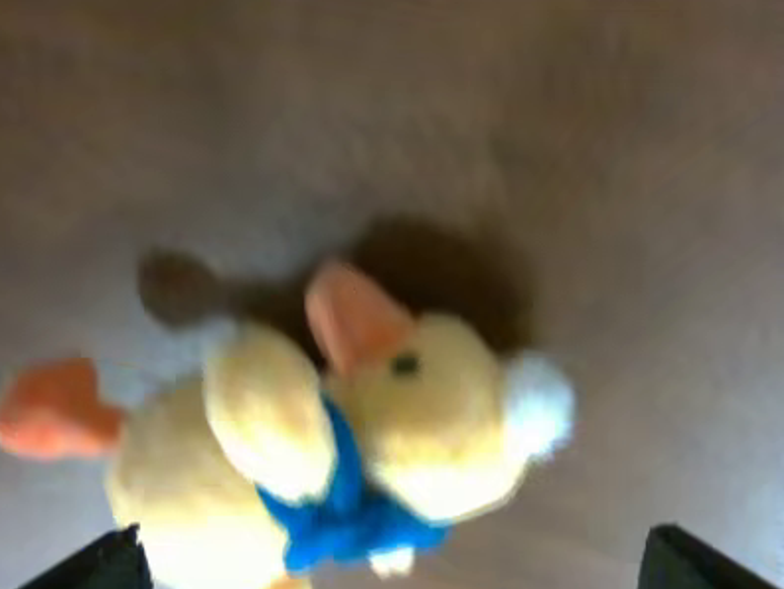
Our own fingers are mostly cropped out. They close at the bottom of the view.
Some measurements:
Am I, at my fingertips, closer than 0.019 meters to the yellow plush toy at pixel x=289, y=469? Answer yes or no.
No
